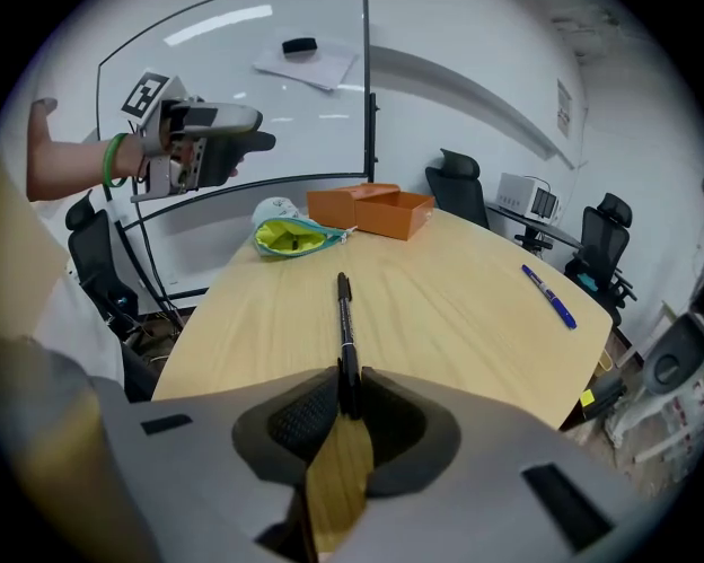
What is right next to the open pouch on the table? An orange box is right next to the pouch.
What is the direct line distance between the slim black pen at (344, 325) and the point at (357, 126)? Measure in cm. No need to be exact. Roughly 70 cm
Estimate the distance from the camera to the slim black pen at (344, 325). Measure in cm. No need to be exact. Roughly 14 cm
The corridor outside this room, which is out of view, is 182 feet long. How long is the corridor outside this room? The corridor is 182 feet long.
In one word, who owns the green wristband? Unknown
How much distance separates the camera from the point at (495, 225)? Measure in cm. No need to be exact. Roughly 125 cm
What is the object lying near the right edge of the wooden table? It is a blue pen or marker.
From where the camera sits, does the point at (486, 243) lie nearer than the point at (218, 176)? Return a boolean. False
